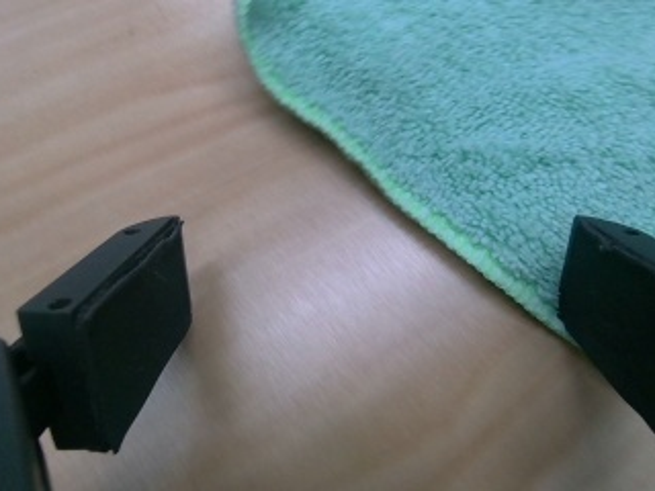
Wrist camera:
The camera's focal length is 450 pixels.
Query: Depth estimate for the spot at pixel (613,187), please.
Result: About 100 mm from the camera.
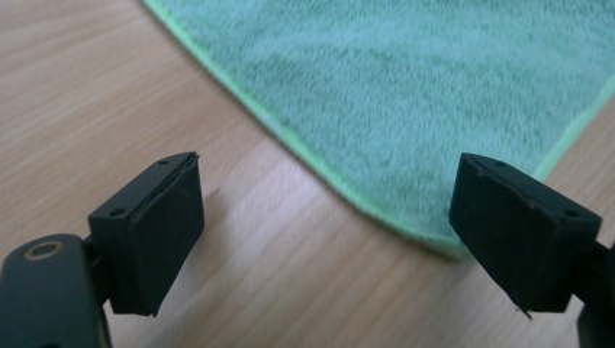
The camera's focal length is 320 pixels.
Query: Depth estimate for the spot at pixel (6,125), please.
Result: About 116 mm from the camera.
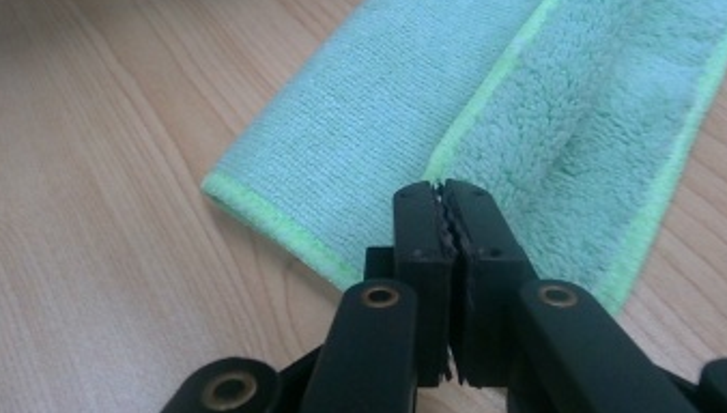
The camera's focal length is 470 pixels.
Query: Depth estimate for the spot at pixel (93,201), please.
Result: About 165 mm from the camera.
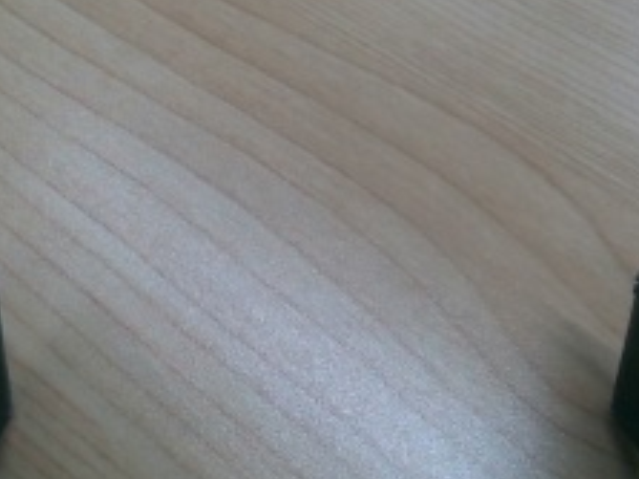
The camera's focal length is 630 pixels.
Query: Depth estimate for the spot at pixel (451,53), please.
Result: About 133 mm from the camera.
